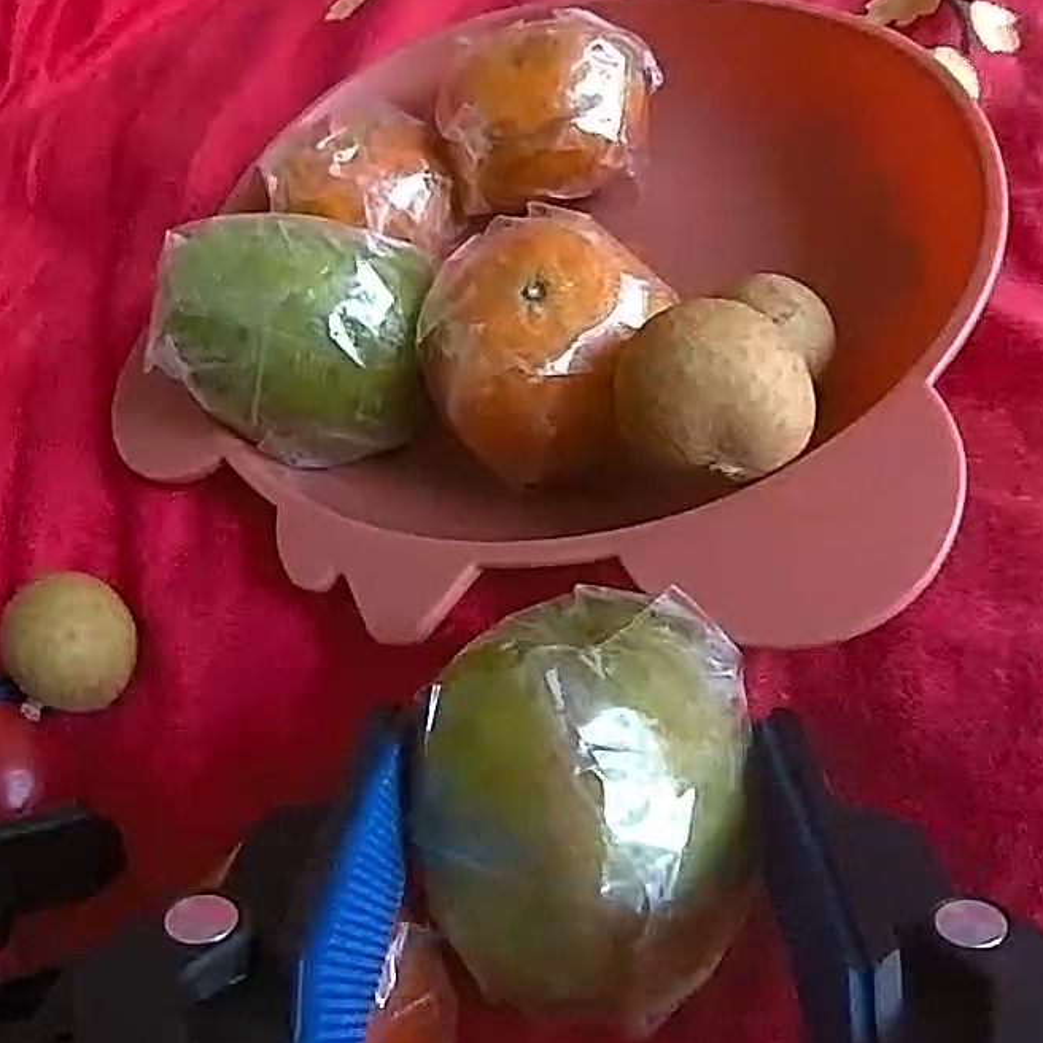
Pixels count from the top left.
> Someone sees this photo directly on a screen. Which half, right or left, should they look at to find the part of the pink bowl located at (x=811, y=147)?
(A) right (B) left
(A) right
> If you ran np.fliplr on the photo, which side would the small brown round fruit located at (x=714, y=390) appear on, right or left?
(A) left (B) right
(A) left
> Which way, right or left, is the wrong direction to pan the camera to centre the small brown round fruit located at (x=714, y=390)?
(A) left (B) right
(A) left
